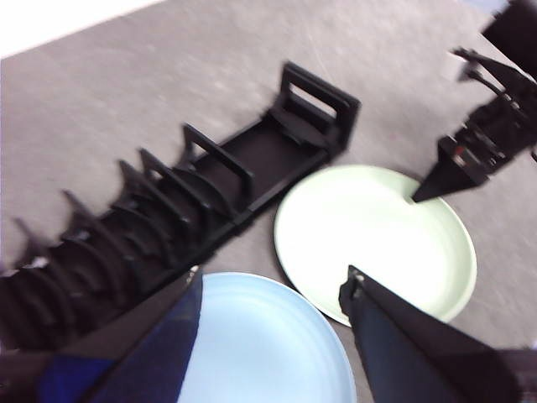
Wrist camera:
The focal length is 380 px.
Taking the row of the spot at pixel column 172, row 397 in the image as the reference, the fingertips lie above it.
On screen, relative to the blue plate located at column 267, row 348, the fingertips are higher.
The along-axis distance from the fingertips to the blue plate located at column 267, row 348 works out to 6.2 in.
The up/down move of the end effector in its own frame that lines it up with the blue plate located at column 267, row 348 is 6.6 in down.
